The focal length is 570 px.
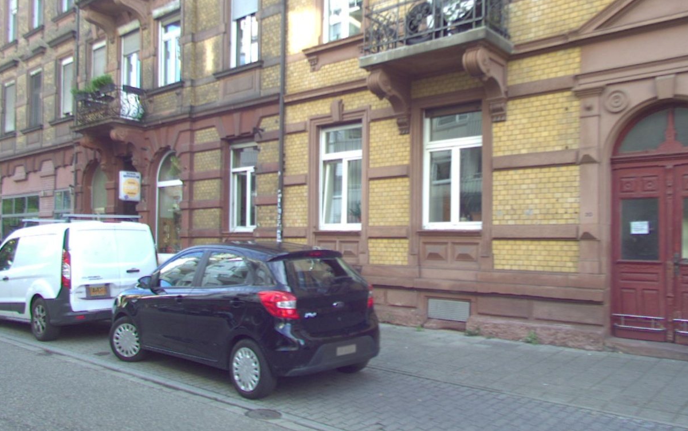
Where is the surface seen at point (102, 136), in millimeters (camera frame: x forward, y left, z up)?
(16366, 6882, 2169)

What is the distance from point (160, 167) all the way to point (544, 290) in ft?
35.9

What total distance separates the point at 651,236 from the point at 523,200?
1797 millimetres

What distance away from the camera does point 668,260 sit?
7.70 meters

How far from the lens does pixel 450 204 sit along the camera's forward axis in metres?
10.7

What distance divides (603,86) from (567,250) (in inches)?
90.0

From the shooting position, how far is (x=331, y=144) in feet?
39.9

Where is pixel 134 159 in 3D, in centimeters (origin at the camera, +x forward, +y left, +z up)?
(1544, 563, 146)

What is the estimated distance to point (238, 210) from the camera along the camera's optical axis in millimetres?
14082

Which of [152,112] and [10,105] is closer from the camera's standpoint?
[152,112]

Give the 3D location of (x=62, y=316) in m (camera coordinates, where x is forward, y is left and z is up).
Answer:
(8.38, 4.14, -1.44)

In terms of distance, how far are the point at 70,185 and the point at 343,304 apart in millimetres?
15749

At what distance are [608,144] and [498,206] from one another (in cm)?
183

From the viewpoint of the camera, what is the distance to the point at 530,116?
28.6ft

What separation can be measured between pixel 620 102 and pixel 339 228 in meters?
5.48

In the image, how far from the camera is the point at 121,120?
48.7 ft

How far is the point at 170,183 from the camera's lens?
15120 millimetres

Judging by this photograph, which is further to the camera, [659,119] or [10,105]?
[10,105]

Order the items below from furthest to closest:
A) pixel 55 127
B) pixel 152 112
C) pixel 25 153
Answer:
pixel 25 153 → pixel 55 127 → pixel 152 112

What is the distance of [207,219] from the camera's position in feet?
45.6

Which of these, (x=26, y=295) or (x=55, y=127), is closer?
(x=26, y=295)

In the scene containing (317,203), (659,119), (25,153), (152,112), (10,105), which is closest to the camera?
(659,119)

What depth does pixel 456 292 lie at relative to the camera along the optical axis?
30.6 ft
